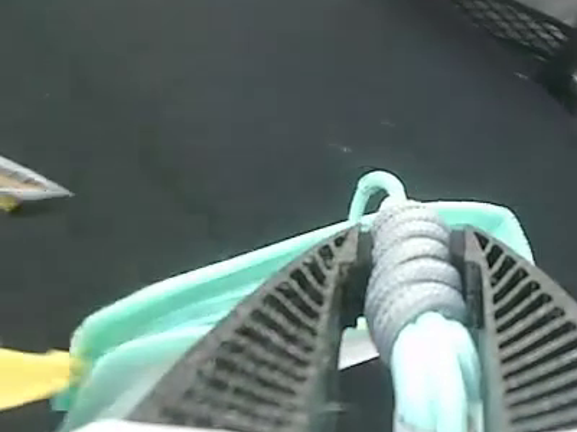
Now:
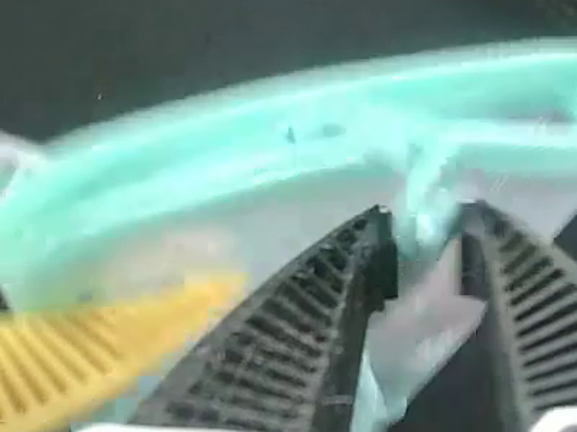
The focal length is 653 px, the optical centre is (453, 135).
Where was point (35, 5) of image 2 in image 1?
out of view
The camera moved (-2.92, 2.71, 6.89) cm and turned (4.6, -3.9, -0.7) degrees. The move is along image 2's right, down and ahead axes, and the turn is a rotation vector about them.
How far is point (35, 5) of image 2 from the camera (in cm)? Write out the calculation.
Match in image 1: out of view, so can't triangulate
Depth ≈ 37.6 cm
